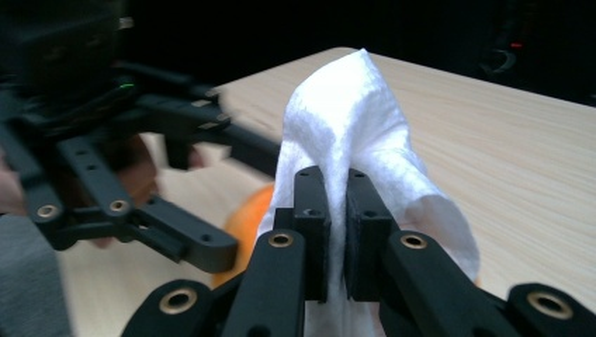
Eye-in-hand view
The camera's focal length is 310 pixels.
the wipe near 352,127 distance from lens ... 3.5 inches
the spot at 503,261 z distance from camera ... 9.1 inches
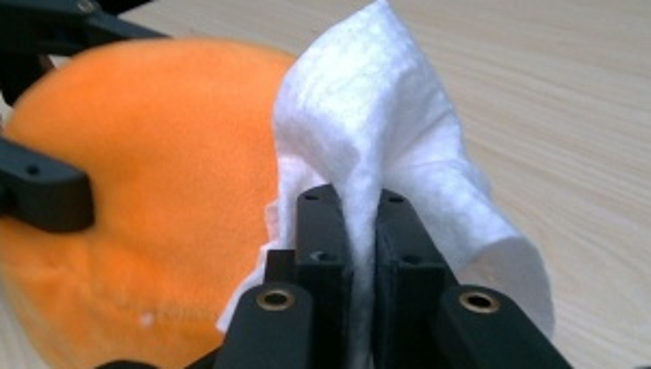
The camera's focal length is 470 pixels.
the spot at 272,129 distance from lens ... 4.4 inches
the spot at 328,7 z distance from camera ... 17.1 inches
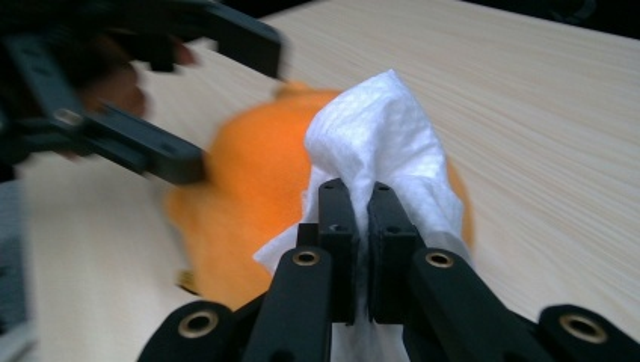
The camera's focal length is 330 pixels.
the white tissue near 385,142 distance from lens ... 4.5 inches
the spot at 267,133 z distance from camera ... 5.1 inches
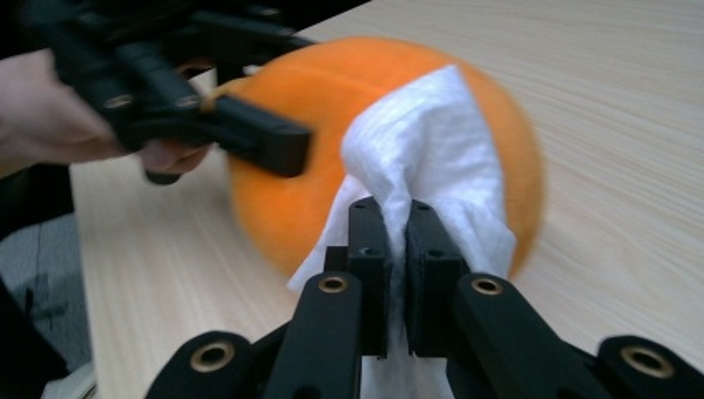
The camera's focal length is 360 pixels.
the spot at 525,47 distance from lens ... 14.0 inches
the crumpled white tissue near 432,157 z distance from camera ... 3.6 inches
